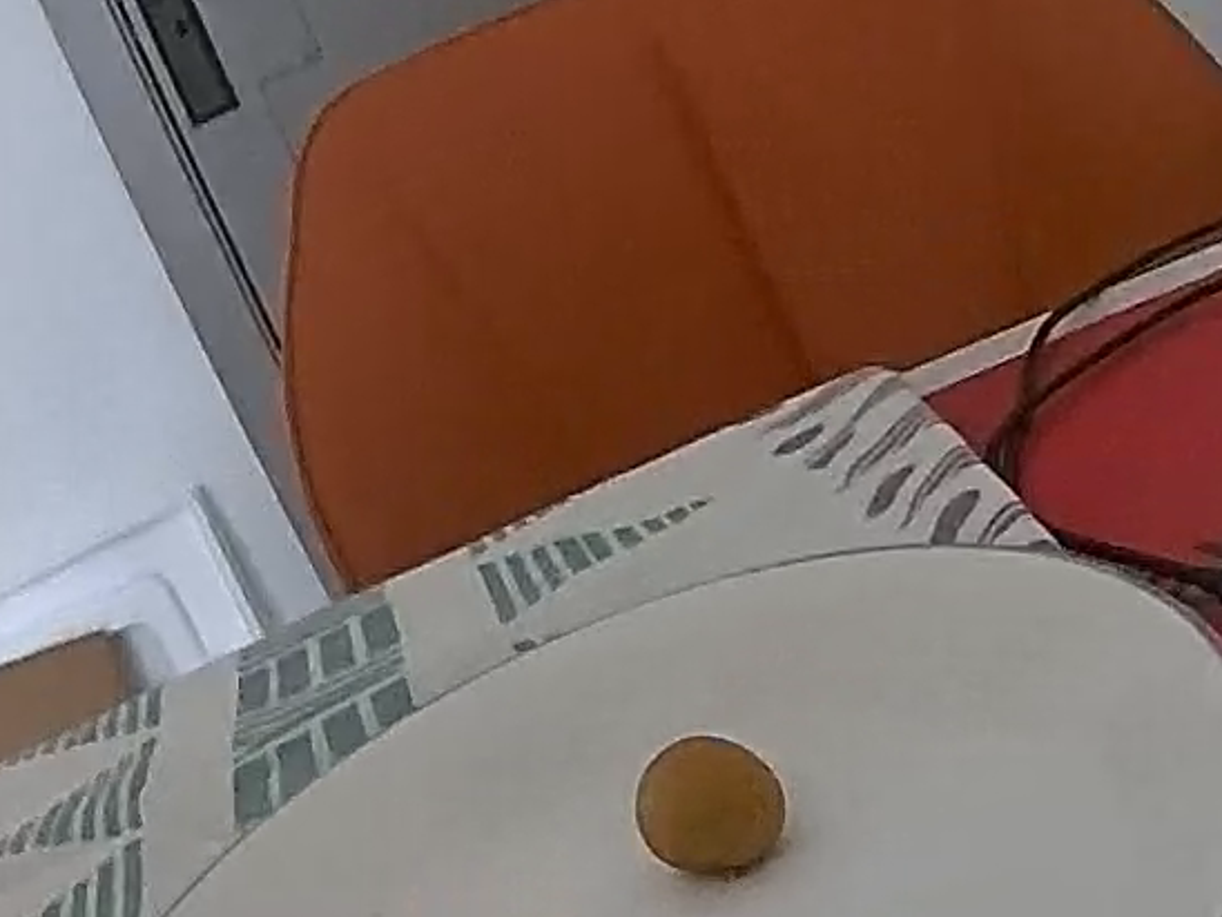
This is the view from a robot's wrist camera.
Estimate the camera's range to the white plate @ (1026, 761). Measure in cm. 27.8 cm.
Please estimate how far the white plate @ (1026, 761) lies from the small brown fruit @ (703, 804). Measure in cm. 6.2 cm.
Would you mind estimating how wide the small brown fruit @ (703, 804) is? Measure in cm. 2.8 cm.
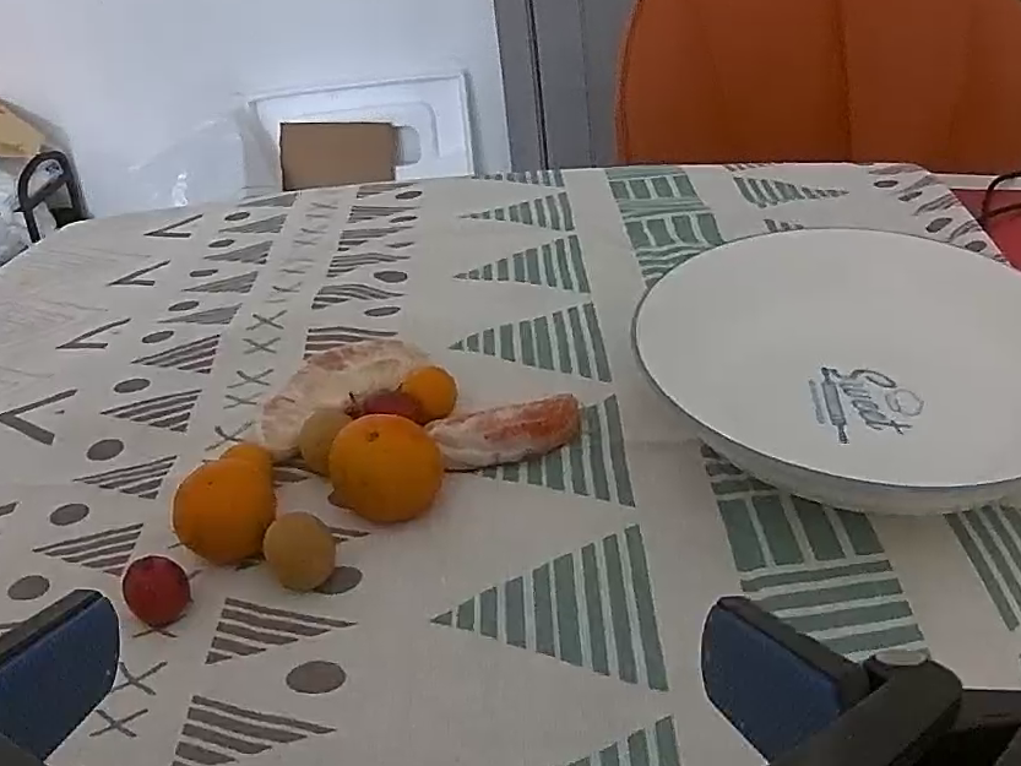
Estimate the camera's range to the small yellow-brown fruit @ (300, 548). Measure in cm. 31.4 cm.
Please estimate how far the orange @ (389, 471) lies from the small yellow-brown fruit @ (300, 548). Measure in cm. 4.3 cm.
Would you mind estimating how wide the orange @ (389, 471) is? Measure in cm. 4.2 cm.
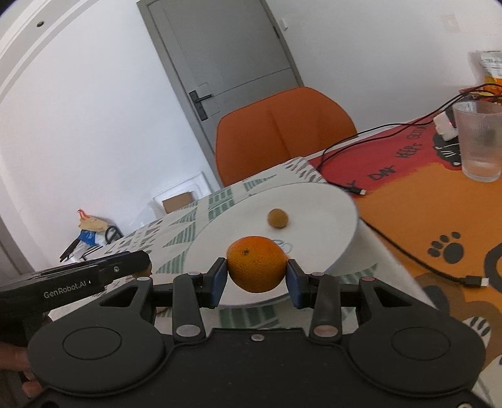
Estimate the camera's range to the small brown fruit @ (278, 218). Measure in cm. 30.2 cm.
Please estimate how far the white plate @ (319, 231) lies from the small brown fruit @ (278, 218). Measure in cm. 6.4 cm.
